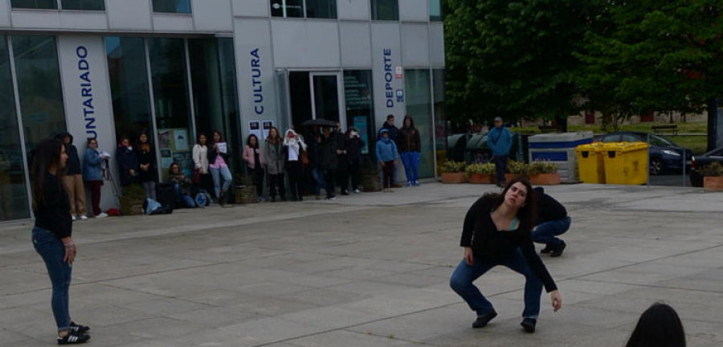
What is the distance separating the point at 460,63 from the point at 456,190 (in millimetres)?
15238

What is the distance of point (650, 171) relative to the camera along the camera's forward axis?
2656 cm

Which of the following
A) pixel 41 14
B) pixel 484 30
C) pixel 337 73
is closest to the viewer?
pixel 41 14

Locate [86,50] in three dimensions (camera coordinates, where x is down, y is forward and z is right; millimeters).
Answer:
(-2916, 18797, -6507)

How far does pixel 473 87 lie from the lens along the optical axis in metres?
35.1

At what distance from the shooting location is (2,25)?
17344 millimetres

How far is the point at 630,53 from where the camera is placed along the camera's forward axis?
1177 inches

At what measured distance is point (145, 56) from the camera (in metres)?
19.8

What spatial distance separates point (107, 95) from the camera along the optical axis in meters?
19.1

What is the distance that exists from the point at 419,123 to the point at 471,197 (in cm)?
581

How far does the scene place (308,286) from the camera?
369 inches

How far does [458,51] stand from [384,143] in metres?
14.9

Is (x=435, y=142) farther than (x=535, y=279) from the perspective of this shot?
Yes

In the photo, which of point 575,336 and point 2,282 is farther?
point 2,282

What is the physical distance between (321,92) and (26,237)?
9.56 meters

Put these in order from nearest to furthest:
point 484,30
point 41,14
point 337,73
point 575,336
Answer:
point 575,336, point 41,14, point 337,73, point 484,30

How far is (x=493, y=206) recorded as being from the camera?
22.2 feet

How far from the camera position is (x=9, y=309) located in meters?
8.62

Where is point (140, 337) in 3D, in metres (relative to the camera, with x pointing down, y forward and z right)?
(1.49, 7.21, -2.00)

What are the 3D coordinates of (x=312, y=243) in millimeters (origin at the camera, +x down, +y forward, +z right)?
(1145, 12945, -805)

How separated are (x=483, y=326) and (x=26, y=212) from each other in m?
13.9

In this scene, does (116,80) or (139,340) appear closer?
(139,340)

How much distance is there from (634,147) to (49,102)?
14.9 meters
